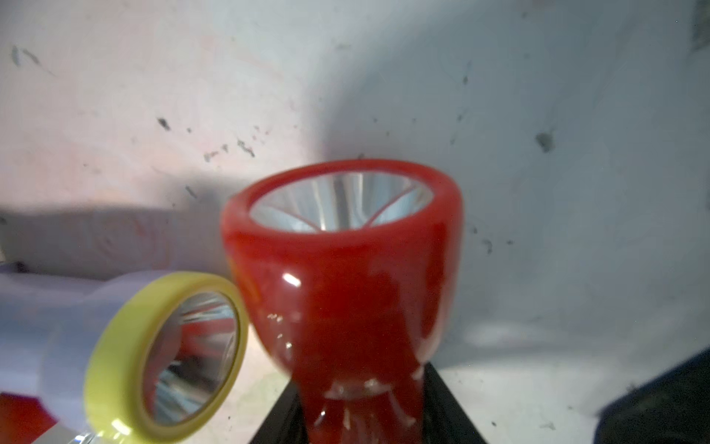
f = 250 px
Query: Could you estimate how far pixel (619, 234) is from the camera? Measure in centimeters. Just the number.
Result: 6.9
Query: Could you estimate how far pixel (196, 165) is from the camera? Measure in centimeters. Just the number.
Result: 8.0
Query: Could you estimate how far pixel (113, 94) is from the camera? Measure in centimeters. Just the number.
Result: 7.5
